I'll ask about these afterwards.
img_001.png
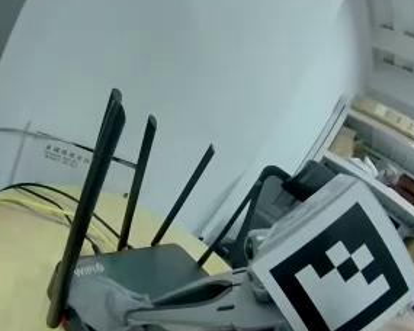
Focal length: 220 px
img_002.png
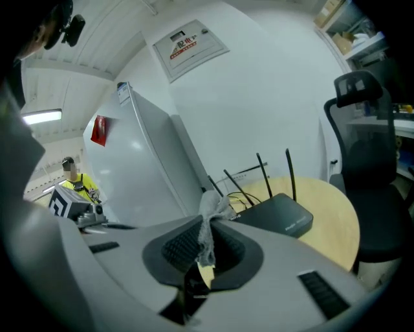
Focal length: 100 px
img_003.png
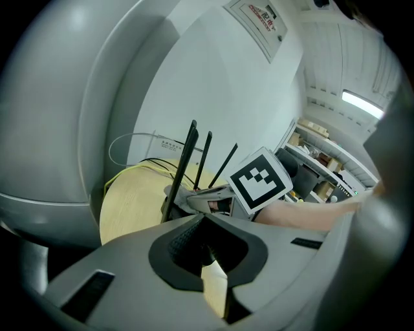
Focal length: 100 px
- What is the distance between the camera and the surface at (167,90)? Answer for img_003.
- 347 millimeters
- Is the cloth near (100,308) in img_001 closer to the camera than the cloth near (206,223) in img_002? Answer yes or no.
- No
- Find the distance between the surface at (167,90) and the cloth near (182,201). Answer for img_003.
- 441 millimeters
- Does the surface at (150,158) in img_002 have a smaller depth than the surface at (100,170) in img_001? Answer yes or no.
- No
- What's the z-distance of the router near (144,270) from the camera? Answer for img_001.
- 259 millimeters
